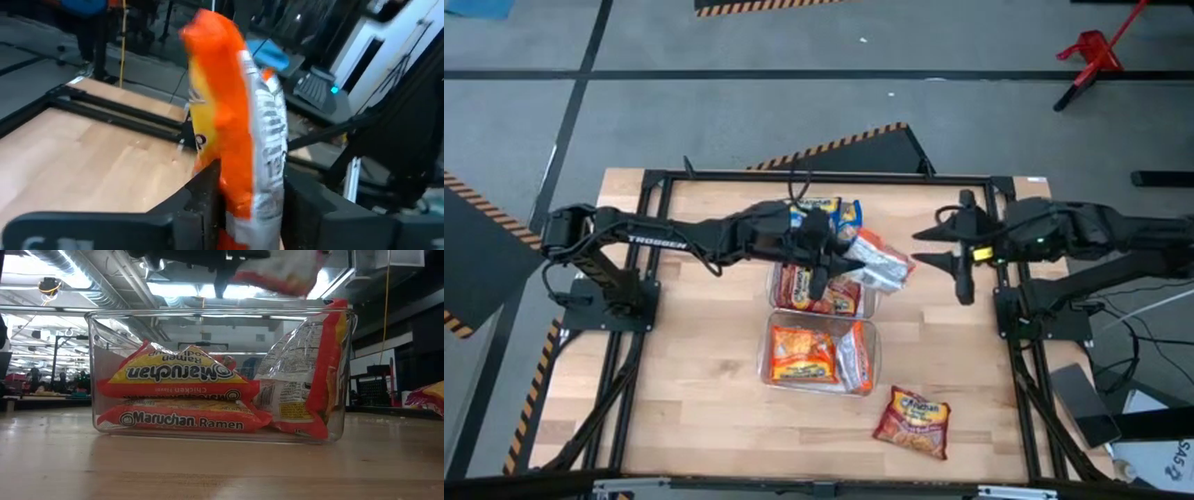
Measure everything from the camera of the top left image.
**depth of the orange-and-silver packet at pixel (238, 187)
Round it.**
The estimated depth of the orange-and-silver packet at pixel (238, 187) from the camera is 3in.

